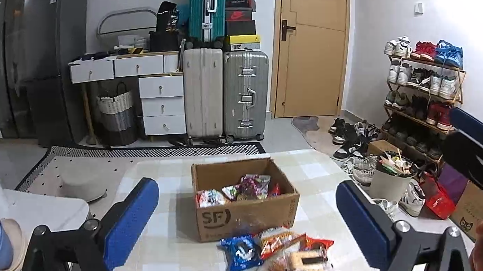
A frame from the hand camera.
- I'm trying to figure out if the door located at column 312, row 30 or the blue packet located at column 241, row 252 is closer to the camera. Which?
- The blue packet is in front.
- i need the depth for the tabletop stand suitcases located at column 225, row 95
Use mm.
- About 1689 millimeters from the camera.
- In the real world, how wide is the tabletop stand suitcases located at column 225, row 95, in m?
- Approximately 0.361 meters.
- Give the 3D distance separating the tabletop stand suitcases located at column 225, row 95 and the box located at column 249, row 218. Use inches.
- 52.8 inches or so.
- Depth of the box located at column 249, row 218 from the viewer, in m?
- About 0.422 meters from the camera.
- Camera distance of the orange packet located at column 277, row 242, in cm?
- Depth: 36.6 centimeters.
